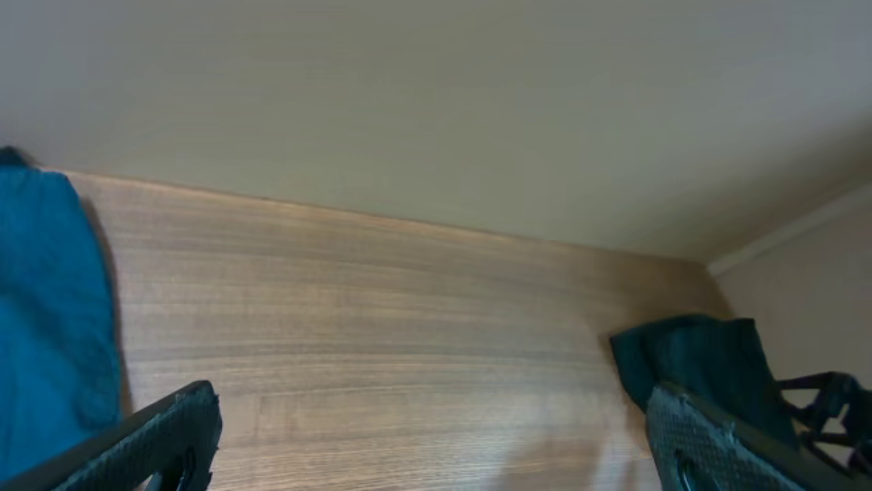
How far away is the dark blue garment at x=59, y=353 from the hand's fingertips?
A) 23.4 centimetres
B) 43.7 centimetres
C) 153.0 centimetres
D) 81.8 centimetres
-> B)
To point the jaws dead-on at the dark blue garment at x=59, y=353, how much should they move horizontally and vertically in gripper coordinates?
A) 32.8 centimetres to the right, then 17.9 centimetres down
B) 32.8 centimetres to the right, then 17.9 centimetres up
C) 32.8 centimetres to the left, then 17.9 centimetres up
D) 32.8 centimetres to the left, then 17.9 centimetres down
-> D)
